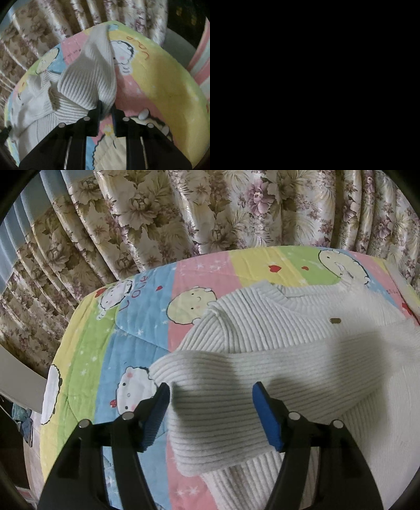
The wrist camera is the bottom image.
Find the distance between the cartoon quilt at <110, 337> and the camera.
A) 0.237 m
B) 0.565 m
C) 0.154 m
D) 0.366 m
A
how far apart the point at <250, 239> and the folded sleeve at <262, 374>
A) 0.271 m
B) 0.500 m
B
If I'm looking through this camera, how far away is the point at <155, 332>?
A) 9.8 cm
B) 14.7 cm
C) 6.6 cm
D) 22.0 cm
D
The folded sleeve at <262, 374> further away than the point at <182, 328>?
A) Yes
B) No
B
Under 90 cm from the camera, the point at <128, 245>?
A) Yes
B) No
A
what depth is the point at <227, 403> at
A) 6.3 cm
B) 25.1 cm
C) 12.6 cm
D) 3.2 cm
C
